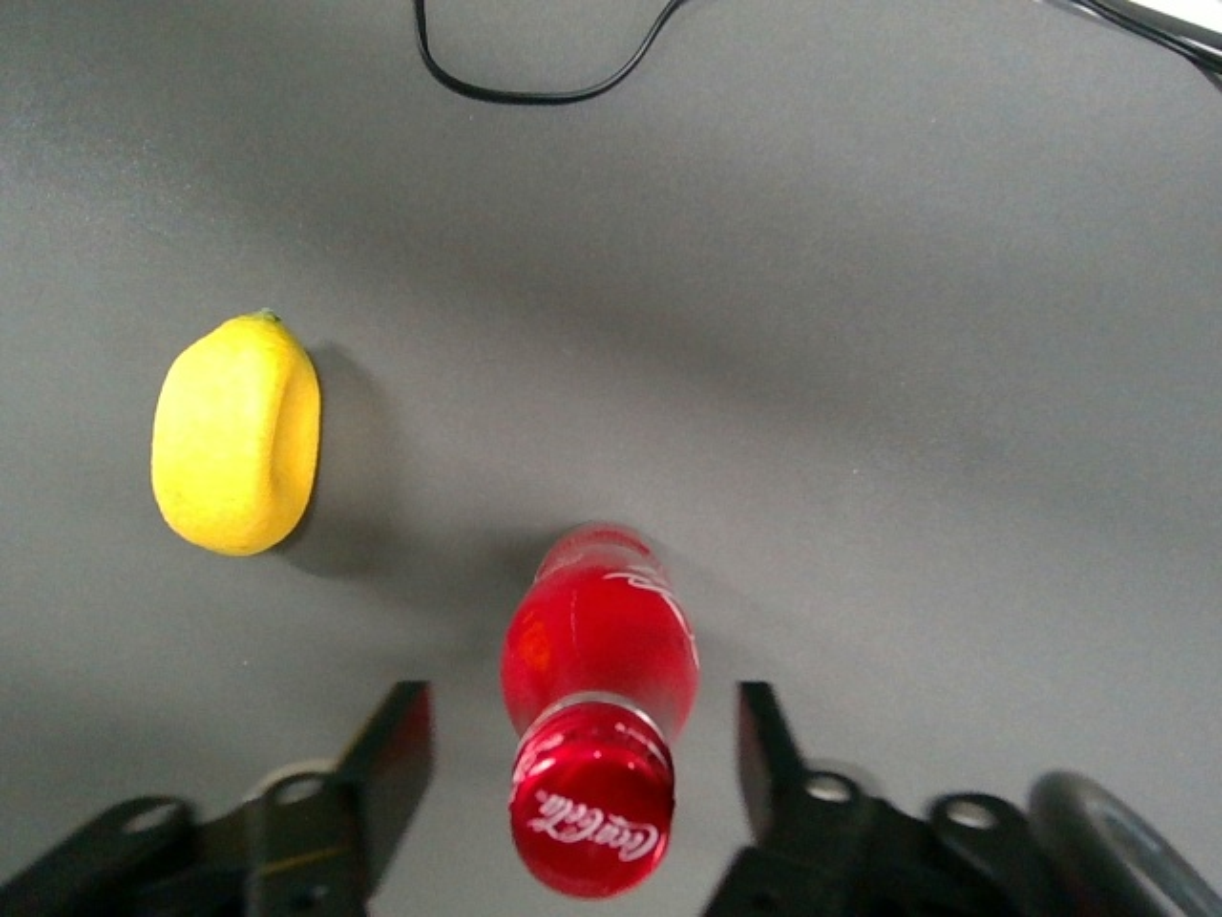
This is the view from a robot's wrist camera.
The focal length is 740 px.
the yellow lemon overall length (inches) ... 3.1
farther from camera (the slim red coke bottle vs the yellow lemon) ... yellow lemon
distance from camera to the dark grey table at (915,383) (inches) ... 11.6
